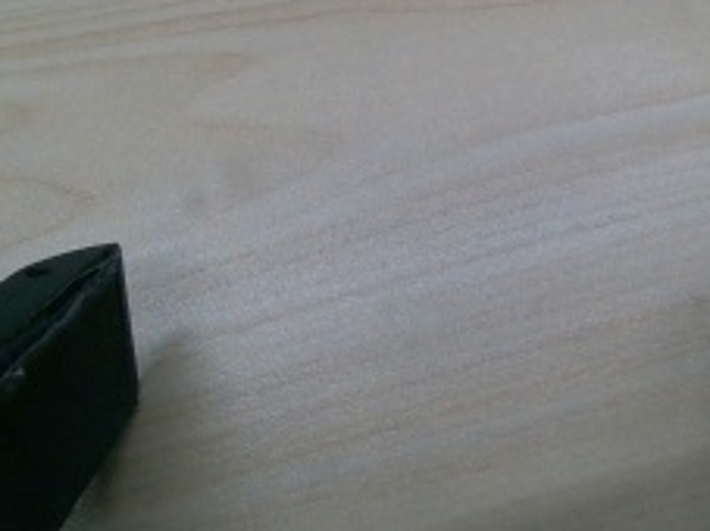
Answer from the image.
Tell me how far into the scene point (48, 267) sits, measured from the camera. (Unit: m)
Point (48, 267) sits about 0.081 metres away.
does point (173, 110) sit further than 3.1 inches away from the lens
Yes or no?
Yes
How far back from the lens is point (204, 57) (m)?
0.125 metres or so.
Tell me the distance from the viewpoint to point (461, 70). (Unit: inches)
I'd estimate 4.7 inches.
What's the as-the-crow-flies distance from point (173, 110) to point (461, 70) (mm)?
My estimate is 51 millimetres.
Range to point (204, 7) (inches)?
Its depth is about 5.1 inches.
